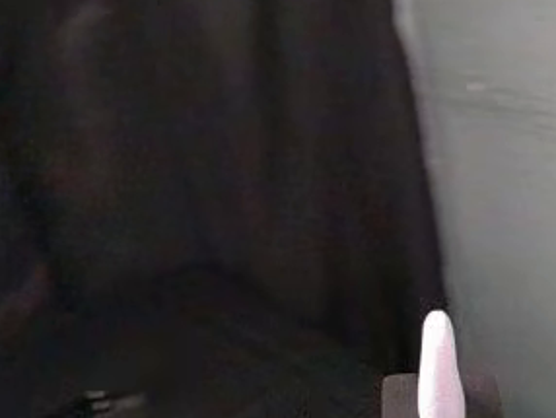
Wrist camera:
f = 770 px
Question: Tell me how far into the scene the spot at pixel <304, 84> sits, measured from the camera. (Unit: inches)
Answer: 38.4

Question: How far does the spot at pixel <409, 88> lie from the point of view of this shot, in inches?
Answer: 37.8

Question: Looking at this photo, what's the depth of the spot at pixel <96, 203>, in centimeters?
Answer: 97.1

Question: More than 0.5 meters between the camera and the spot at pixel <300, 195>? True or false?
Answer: True.

